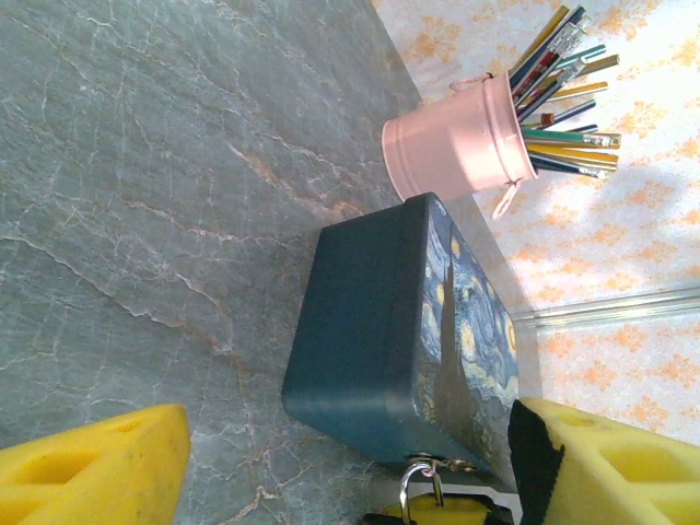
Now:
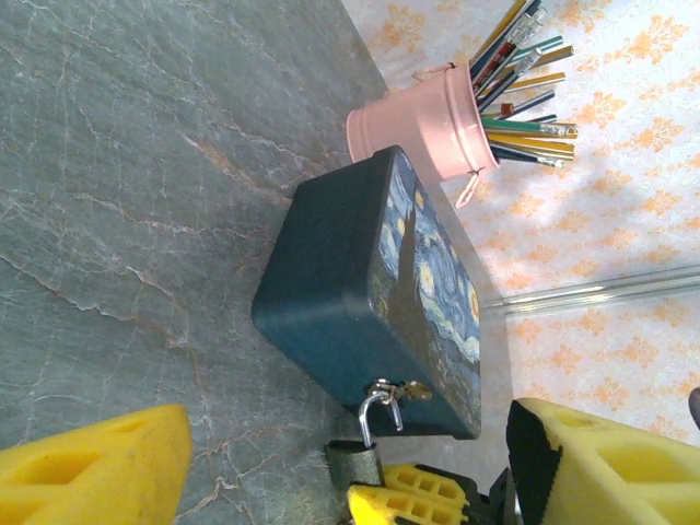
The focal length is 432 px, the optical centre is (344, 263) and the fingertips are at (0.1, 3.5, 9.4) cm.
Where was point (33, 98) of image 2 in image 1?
[94, 111]
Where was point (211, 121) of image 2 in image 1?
[255, 132]
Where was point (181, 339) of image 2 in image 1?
[225, 347]
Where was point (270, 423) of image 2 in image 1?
[309, 433]
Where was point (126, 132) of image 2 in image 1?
[177, 142]
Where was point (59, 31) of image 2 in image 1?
[119, 45]
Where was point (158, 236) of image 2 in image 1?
[205, 244]
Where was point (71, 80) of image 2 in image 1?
[128, 92]
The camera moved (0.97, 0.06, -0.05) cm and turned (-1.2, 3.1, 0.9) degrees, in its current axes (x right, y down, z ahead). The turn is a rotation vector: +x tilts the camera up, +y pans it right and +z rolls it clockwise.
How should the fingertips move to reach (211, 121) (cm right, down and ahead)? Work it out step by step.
Match in image 1: (255, 132)
Lens distortion: small, but the parallax is too slight for a reliable depth
Estimated depth: about 23.8 cm
Right of the camera = (x - centre x) * depth / focal length = (211 - 344) * 23.8 / 432 = -7.3 cm
Down from the camera = (y - centre y) * depth / focal length = (121 - 263) * 23.8 / 432 = -7.8 cm
From the fingertips = (right, down, depth) - fingertips = (-7.3, -7.8, 23.8) - (0.1, 3.5, 9.4) = (-7.4, -11.3, 14.4) cm
Between the fingers? no
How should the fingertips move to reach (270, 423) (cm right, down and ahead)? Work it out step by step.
Match in image 1: (309, 433)
Lens distortion: small
Without the rotation = (309, 433) rotated by (1.2, -3.1, -0.9) degrees = (288, 424)
Disparity in x = 288 - 270 = 18 px
Pixels from centre = 288 - 344 = -56 px
Depth = (focal length * move right - pixels from centre * move ahead) / disparity = (432 * 0.97 - (-56) * (-0.05)) / 18 = (419.04 - 2.8) / 18 = 416.24 / 18 = 23.1 cm
Right of the camera = (x - centre x) * depth / focal length = (270 - 344) * 23.1 / 432 = -4.0 cm
Down from the camera = (y - centre y) * depth / focal length = (423 - 263) * 23.1 / 432 = 8.6 cm
From the fingertips = (right, down, depth) - fingertips = (-4.0, 8.6, 23.1) - (0.1, 3.5, 9.4) = (-4.1, 5.1, 13.7) cm
Between the fingers? no
